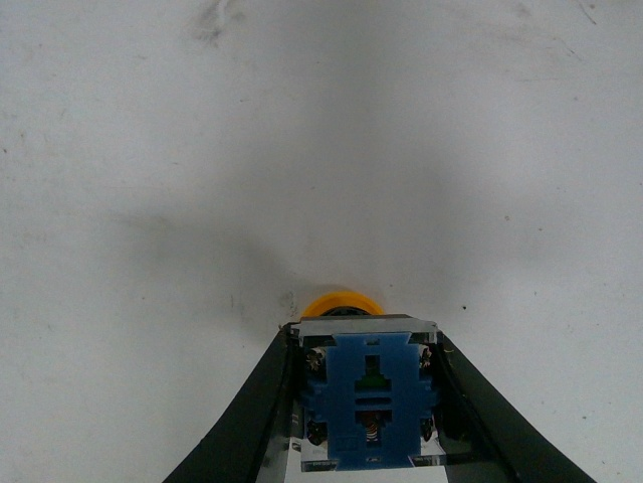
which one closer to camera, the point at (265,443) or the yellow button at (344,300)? the point at (265,443)
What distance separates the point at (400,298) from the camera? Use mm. 163 mm
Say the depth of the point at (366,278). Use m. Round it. 0.16 m
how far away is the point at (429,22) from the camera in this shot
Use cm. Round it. 17 cm
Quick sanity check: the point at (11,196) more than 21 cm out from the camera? no
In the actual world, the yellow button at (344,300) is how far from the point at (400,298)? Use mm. 23 mm
